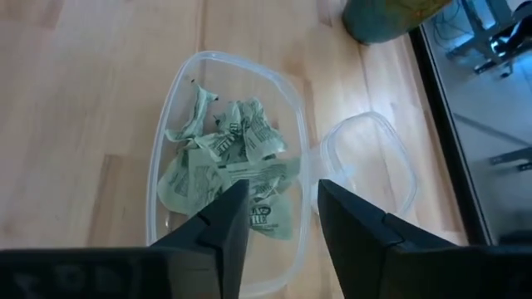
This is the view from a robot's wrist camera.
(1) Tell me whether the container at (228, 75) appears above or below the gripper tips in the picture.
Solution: above
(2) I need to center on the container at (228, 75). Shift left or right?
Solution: left
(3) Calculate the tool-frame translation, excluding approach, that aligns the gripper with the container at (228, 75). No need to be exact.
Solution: left by 43 mm and up by 32 mm
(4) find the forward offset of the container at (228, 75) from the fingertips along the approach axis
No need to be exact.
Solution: roughly 149 mm
